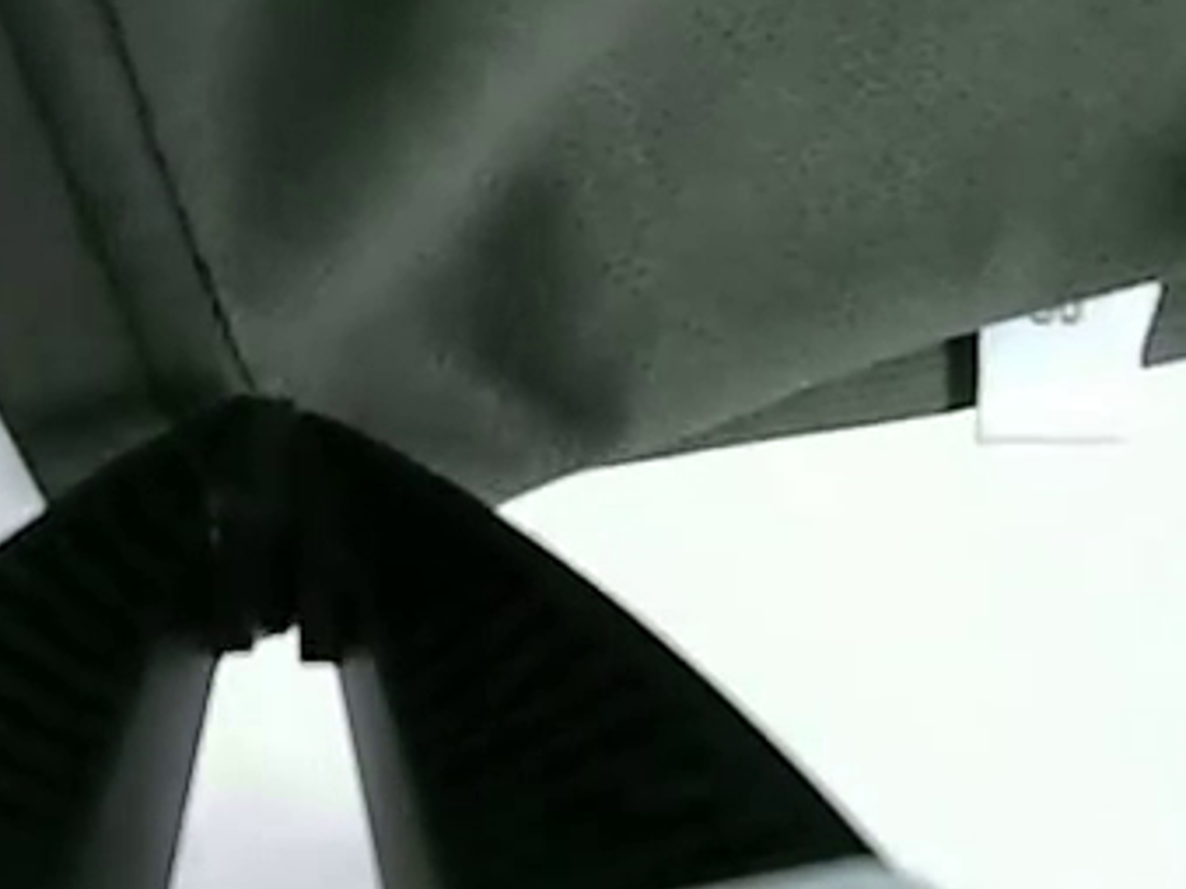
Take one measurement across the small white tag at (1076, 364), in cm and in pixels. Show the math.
True size ≈ 1.6 cm
Endpoints: (981, 364), (1142, 364)
Size in pixels = 1142 - 981 = 161 px
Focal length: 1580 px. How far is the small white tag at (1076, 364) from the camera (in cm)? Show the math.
Depth = focal length × true size / size in pixels = 1580 × 1.6 / 161 = 15.7 cm
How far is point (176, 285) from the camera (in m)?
0.13
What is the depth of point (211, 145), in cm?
12.6
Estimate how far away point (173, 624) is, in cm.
10.7
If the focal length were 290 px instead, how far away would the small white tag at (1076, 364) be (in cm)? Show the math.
Depth = focal length × true size / size in pixels = 290 × 1.6 / 161 = 2.9 cm
